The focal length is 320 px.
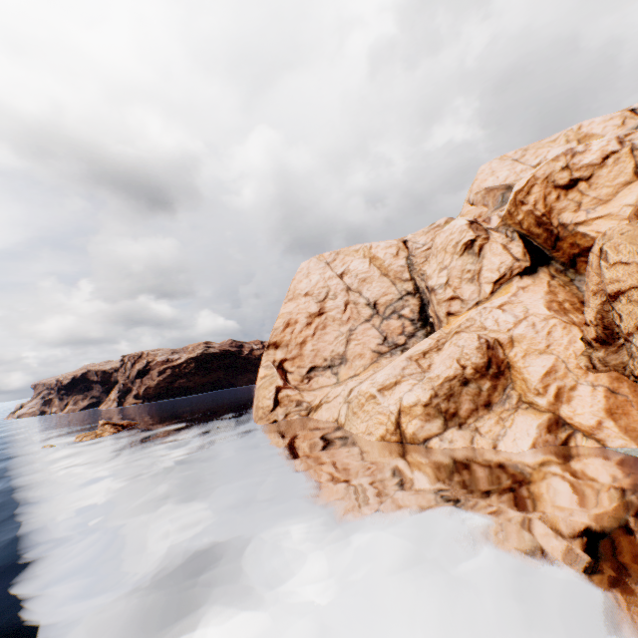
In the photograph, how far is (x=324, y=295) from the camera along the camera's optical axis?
194ft

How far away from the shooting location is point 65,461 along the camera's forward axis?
3869 cm

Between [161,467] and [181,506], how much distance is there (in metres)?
11.0

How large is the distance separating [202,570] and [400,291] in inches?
1794

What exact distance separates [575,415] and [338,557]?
19428 mm

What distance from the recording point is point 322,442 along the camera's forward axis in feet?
101

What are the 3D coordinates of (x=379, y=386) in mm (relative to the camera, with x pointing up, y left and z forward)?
(-6724, -6026, 31875)

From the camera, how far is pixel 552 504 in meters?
15.4

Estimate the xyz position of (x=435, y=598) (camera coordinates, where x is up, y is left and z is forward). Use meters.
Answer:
(-9.75, -4.05, 11.12)

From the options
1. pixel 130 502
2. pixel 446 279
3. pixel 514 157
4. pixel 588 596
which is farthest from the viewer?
pixel 514 157

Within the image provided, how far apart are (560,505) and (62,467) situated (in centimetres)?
4638

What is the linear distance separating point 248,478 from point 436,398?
16.5 m

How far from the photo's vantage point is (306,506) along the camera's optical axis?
18.8 m

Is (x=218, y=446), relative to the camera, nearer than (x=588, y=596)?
No

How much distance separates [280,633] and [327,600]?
193cm

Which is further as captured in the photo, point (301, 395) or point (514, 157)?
point (514, 157)

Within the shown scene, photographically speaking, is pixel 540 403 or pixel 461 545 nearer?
pixel 461 545

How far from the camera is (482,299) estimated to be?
1428 inches

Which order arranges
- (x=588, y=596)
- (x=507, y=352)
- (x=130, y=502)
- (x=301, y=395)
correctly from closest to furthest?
(x=588, y=596)
(x=130, y=502)
(x=507, y=352)
(x=301, y=395)

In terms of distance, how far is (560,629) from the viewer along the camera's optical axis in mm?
9375

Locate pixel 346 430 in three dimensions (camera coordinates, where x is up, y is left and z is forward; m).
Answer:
(-11.74, -2.90, 33.69)

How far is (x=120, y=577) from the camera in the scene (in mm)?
14859

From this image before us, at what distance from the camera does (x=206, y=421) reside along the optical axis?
50.6 m
